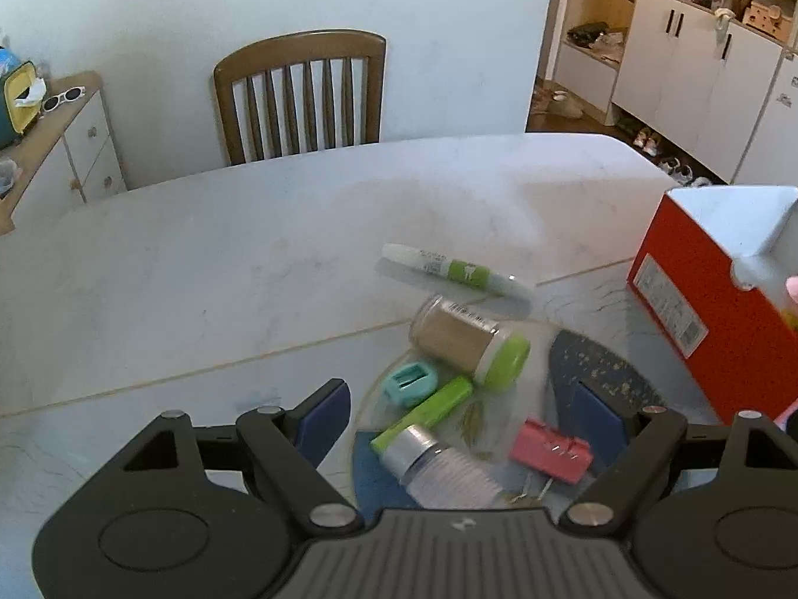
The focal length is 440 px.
Does the silver-capped bottle at <438, 468> fall short of being as close to the camera as the white-green tube?

no

If the camera pans right, will the pink binder clip drift toward the middle of the frame?

yes

If I flick the red box at <714, 313> sideways toward whichever left-or-right border of the image is farthest, does it go right or left?

left

Would an on-camera flash light the white-green tube less strongly than the pink binder clip?

yes

